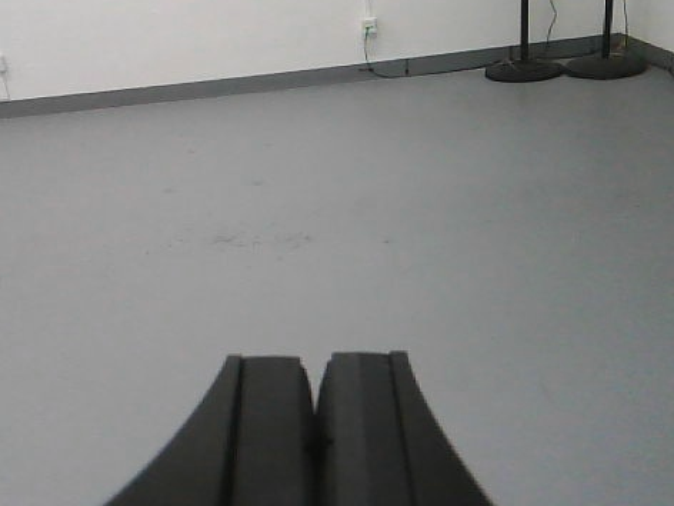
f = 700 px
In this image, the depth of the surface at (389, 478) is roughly 11 cm.
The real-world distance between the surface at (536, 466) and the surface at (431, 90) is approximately 249 cm.
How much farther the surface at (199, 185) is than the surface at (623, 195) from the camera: 40 cm.
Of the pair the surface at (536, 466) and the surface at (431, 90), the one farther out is the surface at (431, 90).
